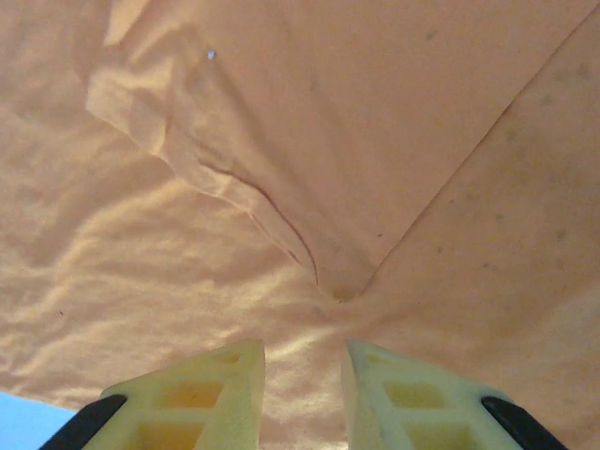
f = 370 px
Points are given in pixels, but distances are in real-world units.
pixel (69, 360) to pixel (311, 378) dist: 6.6 in
distance from camera to pixel (574, 340): 5.7 in
depth reading for pixel (301, 32): 6.0 in
distance between pixel (163, 393) and pixel (301, 32): 5.6 in
straight-line distance pixel (507, 255) to pixel (574, 340): 1.7 in
farther object (pixel (311, 378) | pixel (507, 255)): pixel (311, 378)
